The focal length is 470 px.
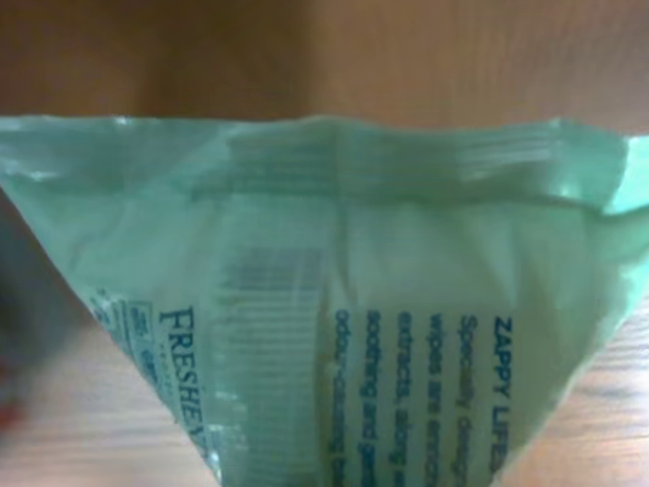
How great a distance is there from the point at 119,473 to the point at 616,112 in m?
0.324

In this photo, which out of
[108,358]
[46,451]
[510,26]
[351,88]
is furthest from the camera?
[46,451]

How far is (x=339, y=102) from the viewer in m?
0.155

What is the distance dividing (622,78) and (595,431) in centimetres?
13.8

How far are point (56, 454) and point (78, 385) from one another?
0.252 feet

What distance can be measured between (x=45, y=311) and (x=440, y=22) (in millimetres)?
228

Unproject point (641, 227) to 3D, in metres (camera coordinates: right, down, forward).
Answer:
(0.100, -0.005, 0.139)

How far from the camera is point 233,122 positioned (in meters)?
0.166

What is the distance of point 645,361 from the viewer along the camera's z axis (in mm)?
162

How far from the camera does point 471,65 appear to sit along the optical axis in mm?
138

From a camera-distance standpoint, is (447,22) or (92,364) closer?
(447,22)

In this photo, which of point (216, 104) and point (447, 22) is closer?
point (447, 22)

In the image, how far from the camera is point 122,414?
268 mm

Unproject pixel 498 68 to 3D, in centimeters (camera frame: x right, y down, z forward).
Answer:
(5.2, -5.3, 13.6)

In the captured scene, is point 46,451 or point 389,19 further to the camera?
point 46,451

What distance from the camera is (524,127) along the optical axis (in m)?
0.140

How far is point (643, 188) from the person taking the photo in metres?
0.135

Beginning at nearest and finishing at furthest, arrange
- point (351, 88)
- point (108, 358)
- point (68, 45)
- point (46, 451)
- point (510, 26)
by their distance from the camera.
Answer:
point (510, 26) < point (351, 88) < point (68, 45) < point (108, 358) < point (46, 451)

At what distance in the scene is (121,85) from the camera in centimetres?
17.6

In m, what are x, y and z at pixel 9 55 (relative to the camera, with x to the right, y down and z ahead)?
(-0.119, -0.072, 0.185)

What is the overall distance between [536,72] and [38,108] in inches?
7.29

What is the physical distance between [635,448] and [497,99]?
15.3 centimetres

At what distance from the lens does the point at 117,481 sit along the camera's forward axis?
0.992 feet
